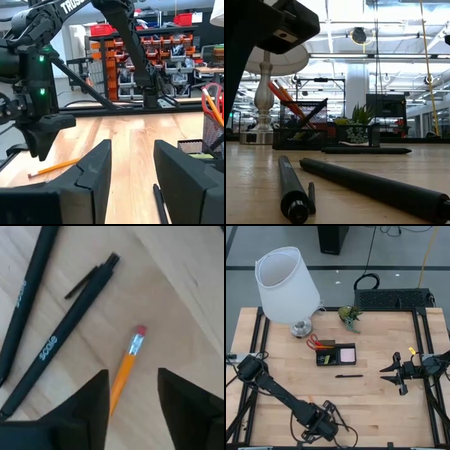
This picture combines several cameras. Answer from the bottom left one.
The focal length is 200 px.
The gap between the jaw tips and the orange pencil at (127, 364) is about 1.8 cm.
